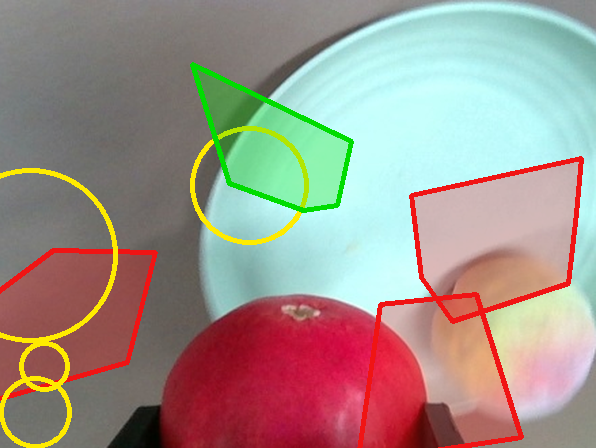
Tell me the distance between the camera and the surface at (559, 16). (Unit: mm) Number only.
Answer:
218
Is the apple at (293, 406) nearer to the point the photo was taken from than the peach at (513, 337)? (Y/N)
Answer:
Y
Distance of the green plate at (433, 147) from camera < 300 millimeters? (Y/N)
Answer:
Y
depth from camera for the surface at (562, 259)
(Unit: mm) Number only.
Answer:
271
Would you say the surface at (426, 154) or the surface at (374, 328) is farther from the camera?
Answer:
surface at (426, 154)
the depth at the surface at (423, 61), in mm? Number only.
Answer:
214
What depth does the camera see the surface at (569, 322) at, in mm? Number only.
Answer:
227
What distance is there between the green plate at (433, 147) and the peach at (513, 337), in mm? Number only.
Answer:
93
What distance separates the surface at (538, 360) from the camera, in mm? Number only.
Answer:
226
